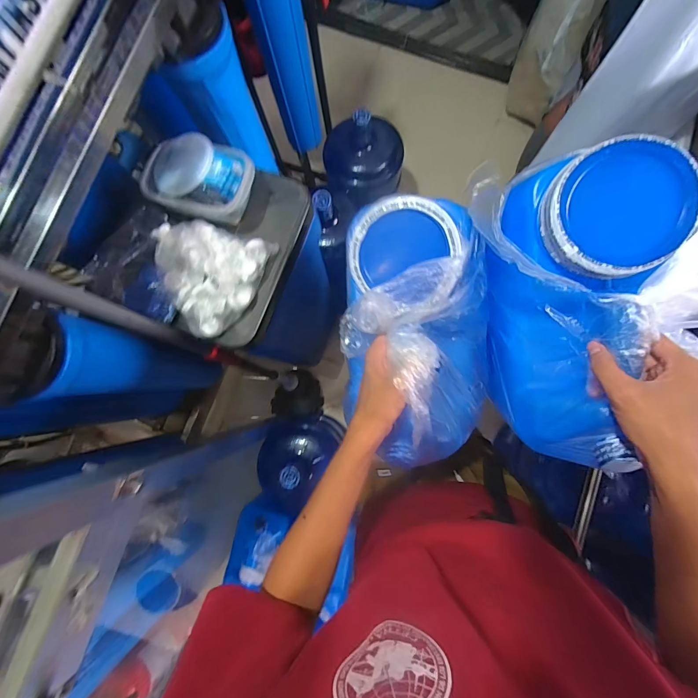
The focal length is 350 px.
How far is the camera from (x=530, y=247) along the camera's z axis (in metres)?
0.373

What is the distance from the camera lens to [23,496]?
291mm

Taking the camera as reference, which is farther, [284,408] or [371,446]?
[284,408]

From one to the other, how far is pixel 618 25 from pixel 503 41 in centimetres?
112.6

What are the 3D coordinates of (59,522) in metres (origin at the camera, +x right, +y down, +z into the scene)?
(-0.273, 0.164, 0.327)

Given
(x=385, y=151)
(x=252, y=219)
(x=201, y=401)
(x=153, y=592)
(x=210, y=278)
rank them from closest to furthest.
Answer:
(x=210, y=278) < (x=252, y=219) < (x=153, y=592) < (x=385, y=151) < (x=201, y=401)

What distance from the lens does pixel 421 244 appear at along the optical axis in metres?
0.362

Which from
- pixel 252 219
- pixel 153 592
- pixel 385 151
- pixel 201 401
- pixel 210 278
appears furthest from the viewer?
pixel 201 401

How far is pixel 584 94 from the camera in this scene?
725mm

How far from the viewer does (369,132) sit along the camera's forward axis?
1.029 meters

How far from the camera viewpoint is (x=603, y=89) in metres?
0.688

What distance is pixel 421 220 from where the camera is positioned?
0.356 meters

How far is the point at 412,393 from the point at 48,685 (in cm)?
50.5

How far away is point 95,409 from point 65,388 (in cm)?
96.4

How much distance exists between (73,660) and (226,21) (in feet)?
2.773

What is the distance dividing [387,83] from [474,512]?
1.836 metres

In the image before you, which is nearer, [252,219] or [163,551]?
[252,219]

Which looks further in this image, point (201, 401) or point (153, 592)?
point (201, 401)

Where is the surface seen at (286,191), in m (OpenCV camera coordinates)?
(-0.113, -0.286, 0.628)

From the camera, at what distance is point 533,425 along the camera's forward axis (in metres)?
0.401

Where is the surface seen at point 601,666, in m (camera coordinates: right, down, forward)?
(0.162, 0.203, 0.221)

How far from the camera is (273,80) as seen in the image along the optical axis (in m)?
0.780

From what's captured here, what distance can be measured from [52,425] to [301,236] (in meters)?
1.075
